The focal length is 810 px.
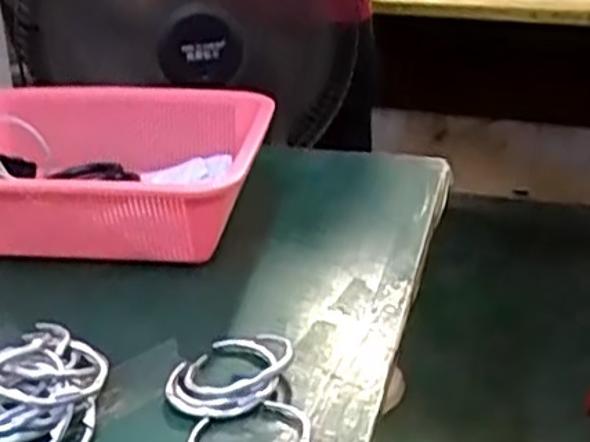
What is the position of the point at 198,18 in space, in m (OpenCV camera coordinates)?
(-0.095, -0.199, 0.795)

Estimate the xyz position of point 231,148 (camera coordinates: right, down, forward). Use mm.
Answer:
(-56, -64, 720)

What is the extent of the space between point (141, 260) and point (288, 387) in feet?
0.595

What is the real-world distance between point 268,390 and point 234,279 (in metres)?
0.146

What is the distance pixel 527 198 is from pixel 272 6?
62.02 inches

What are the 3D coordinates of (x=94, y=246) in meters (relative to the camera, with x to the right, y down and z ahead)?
(-0.149, 0.019, 0.605)

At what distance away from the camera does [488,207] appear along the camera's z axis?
7.607ft

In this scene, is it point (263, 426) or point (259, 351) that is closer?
point (263, 426)

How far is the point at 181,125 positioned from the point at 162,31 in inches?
5.52

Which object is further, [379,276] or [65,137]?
[65,137]

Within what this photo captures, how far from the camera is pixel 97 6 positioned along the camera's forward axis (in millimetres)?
851

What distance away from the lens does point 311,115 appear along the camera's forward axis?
94.7cm

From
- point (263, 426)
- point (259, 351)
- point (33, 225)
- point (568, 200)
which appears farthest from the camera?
point (568, 200)

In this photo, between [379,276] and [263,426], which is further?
[379,276]

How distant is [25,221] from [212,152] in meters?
0.197

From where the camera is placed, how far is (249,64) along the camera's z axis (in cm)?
87.8

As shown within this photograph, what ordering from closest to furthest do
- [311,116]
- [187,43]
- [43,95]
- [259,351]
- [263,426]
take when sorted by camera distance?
1. [263,426]
2. [259,351]
3. [43,95]
4. [187,43]
5. [311,116]

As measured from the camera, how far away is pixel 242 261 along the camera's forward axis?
2.028 ft

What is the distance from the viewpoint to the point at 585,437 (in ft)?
5.214

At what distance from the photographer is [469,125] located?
7.958 ft

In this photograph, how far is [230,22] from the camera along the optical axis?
2.704 ft

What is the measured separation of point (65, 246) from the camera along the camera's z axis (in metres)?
0.603

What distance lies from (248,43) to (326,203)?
0.194 meters
